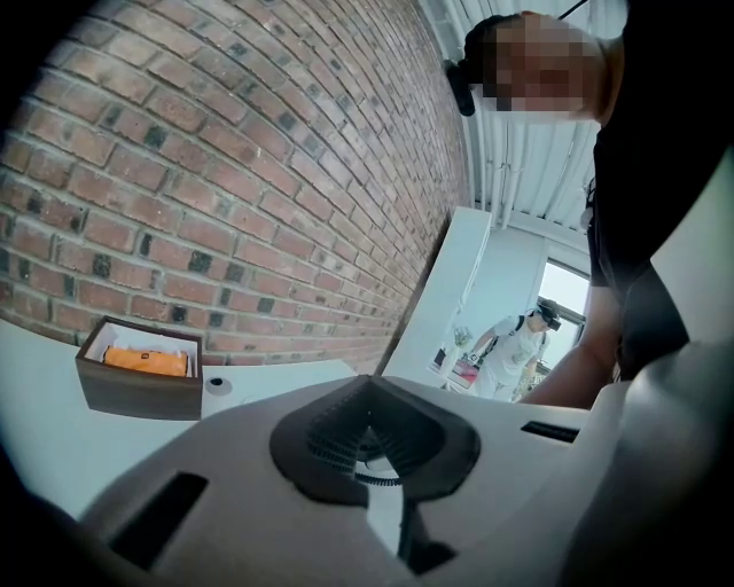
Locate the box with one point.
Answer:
[140,368]

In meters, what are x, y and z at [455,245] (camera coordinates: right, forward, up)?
(0.621, 1.121, 0.311)

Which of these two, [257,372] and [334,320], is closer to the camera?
[257,372]

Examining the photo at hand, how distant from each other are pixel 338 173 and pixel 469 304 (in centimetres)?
217.9

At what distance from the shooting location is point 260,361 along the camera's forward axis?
0.452 meters

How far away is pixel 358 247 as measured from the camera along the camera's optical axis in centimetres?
61.1

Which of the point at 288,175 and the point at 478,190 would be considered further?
the point at 478,190

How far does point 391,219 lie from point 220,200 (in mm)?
608

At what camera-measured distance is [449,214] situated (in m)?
1.279

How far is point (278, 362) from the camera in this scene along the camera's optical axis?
1.659ft

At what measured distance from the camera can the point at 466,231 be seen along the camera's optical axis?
1105 mm

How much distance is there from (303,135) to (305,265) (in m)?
0.334

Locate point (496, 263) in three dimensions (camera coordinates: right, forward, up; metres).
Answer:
(1.730, 2.008, 0.364)

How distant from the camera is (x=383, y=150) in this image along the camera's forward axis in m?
0.516

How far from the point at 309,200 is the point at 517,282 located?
2.563 meters

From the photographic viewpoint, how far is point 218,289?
0.309 m

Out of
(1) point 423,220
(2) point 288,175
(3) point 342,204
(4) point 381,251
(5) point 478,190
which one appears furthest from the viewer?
(5) point 478,190

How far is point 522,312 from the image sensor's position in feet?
5.732
